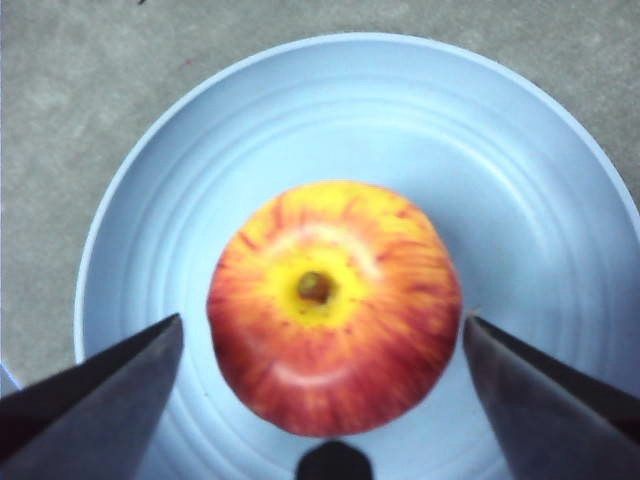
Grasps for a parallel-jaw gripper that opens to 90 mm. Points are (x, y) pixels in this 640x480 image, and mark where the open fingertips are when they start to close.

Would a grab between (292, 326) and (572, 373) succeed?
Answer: No

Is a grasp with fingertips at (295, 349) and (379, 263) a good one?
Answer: No

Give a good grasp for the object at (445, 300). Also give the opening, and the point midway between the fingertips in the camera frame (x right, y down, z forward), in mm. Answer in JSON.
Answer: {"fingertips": [[240, 427], [428, 192]], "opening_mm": 90, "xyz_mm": [3, 20, 136]}

